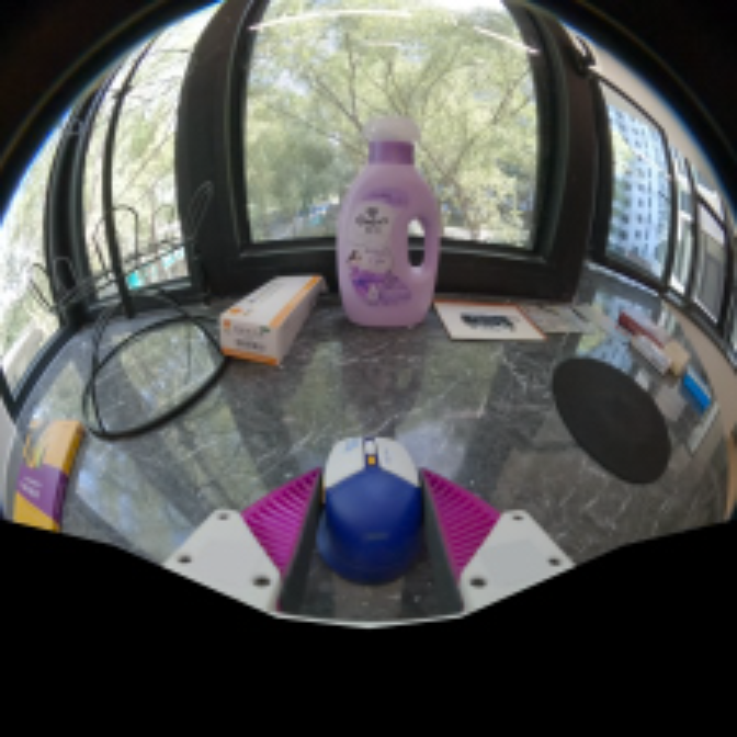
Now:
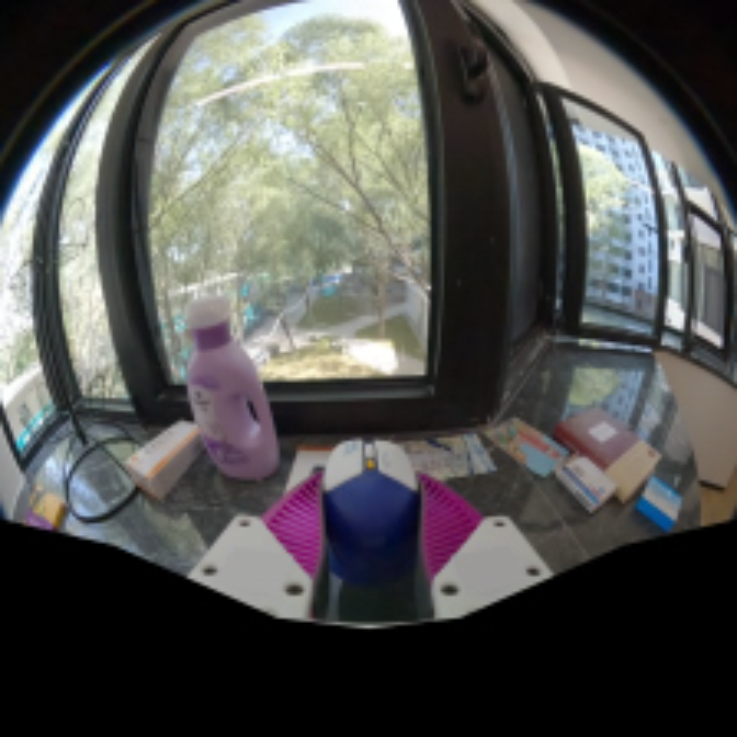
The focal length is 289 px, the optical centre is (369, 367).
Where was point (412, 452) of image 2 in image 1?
[532, 313]
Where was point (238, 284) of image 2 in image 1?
hidden
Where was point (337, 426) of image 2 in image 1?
[461, 285]
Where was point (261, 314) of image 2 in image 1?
hidden
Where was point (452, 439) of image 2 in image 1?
[554, 307]
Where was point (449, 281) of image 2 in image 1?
[566, 176]
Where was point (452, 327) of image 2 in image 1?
[564, 211]
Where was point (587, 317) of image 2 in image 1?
[608, 251]
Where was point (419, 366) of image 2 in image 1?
[525, 242]
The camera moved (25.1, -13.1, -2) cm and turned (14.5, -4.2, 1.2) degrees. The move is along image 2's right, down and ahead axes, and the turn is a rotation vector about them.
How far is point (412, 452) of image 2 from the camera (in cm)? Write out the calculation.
In image 1: (532, 313)
Lens distortion: too large to triangulate
Depth ≈ 44.8 cm
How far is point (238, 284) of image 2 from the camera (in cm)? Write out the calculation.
In image 1: hidden, so can't triangulate
Depth ≈ 45.6 cm
